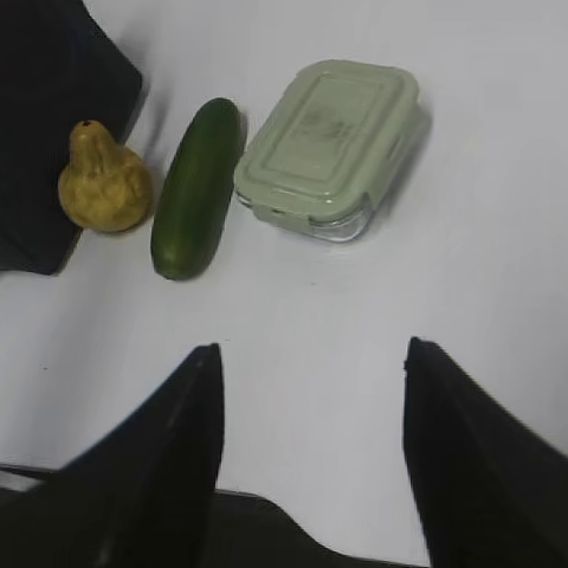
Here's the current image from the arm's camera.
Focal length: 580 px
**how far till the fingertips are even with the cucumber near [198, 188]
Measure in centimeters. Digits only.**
33.0

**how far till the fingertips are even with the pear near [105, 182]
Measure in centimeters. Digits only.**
33.3

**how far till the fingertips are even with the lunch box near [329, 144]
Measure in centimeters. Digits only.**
29.6

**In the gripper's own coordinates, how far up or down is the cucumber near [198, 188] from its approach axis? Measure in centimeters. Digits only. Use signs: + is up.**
-5.9

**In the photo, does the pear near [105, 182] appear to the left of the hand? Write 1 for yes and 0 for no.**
1

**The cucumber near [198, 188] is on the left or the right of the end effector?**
left

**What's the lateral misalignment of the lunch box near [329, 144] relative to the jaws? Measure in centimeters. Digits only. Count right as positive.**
1.8

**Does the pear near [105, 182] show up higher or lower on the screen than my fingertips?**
higher

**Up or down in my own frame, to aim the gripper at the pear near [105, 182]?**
down

